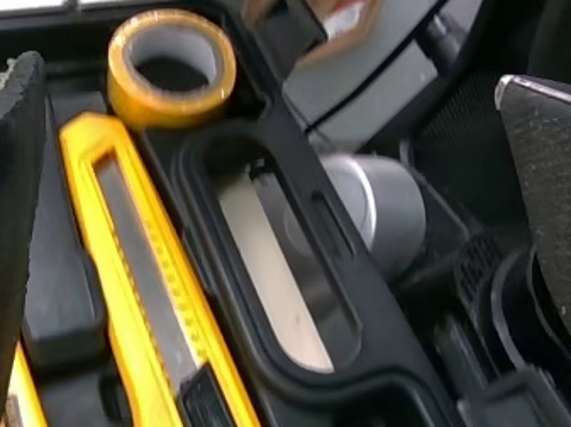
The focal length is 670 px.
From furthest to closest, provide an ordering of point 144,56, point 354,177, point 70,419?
point 354,177 → point 144,56 → point 70,419

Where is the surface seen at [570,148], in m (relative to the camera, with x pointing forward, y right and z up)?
(0.085, 0.035, 0.008)

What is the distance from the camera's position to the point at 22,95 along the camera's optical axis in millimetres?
80

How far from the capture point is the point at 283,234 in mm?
233

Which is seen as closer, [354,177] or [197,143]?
[197,143]

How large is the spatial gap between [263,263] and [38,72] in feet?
0.481

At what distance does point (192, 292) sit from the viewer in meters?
0.211

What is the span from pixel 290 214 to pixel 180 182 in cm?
4.0

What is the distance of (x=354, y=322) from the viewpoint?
0.699ft

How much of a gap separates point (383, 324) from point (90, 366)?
0.292 ft

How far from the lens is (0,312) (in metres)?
0.073

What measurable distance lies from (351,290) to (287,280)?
0.072 ft

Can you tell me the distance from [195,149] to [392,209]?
20.5 centimetres

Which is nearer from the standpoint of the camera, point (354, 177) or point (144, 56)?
point (144, 56)

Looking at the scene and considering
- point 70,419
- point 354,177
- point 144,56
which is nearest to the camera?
point 70,419

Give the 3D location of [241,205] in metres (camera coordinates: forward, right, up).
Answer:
(0.242, -0.016, 0.003)

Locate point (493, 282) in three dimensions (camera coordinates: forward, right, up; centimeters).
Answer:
(33.5, 10.0, -3.2)

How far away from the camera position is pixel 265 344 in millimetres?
200

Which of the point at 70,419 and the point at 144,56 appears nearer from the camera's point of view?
the point at 70,419

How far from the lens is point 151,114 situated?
0.238 m

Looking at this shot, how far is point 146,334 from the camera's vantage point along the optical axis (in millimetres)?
198

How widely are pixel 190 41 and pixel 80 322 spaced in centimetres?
12.4

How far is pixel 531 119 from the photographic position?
9.4cm
